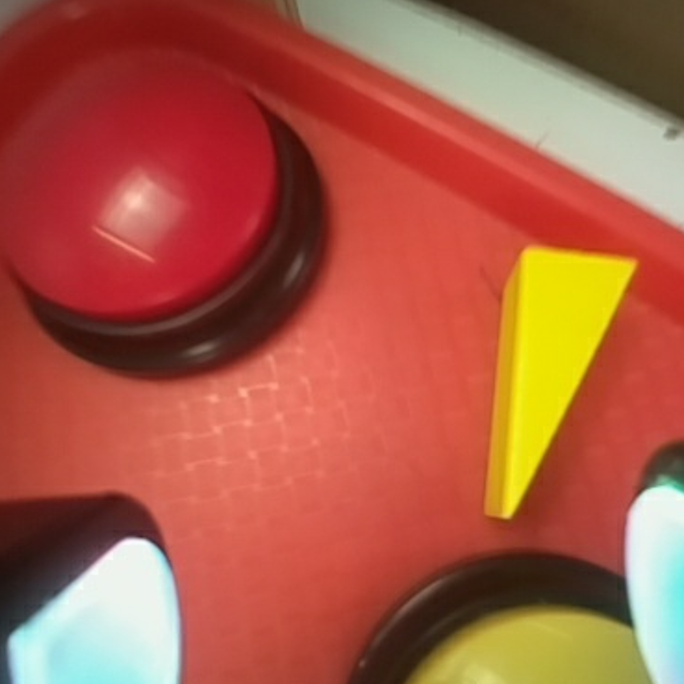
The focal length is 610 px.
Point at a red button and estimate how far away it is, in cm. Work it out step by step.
Location: (139, 186)
Endpoints: (4, 186), (278, 186)
Size in pixels = 278 − 4 = 274 px
Actual size ≈ 6.7 cm
Distance from the camera = focal length × actual size ÷ size in pixels = 610 × 6.7 ÷ 274 = 14.9 cm
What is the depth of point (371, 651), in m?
0.132
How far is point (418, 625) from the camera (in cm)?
12.7
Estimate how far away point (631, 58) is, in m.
0.191
